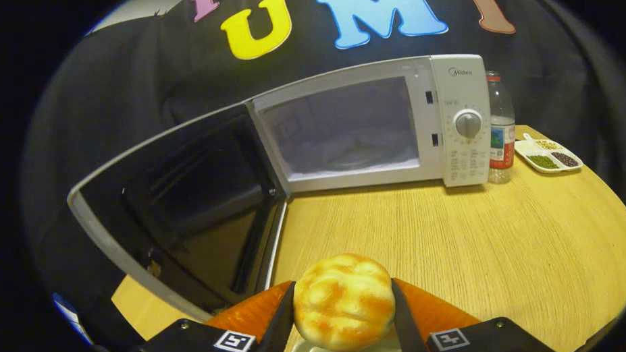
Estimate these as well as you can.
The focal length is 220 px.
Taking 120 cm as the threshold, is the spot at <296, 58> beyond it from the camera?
no
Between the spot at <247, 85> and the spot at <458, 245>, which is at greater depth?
the spot at <247, 85>
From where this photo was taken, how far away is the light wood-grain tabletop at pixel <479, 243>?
about 20.9 cm
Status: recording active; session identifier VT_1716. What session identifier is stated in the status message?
It is VT_1716.
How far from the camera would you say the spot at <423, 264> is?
about 22.1 cm
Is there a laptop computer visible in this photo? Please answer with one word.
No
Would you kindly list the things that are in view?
In view are a microwave, a bun-like object, a gripper, a bottle, a divided tray, colourful letters, dark fabric and a wooden table.
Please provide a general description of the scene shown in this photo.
A gripper holds a round, golden-brown, bun-like object in front of a white microwave whose door stands open. The microwave rests on a light wood-grain table, with a bottle and a small divided tray to its right. Dark fabric hangs behind it, with large colourful letters near the top of the view.
